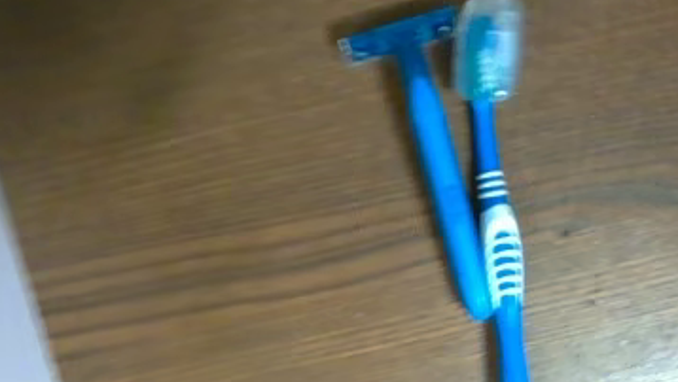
<question>How far is the point at 677,38 from where the picture was taken? Answer in a sentence.</question>
<answer>The point at 677,38 has a depth from the camera of 22.9 centimetres.</answer>
<question>The point at 89,269 is how far from the camera? Answer in a sentence.</question>
<answer>The range from the camera to the point at 89,269 is 23.8 centimetres.</answer>
<question>The point at 476,305 to the point at 605,305, how far? Answer in a sentence.</question>
<answer>The point at 476,305 and the point at 605,305 sit about 5.3 centimetres from each other.</answer>
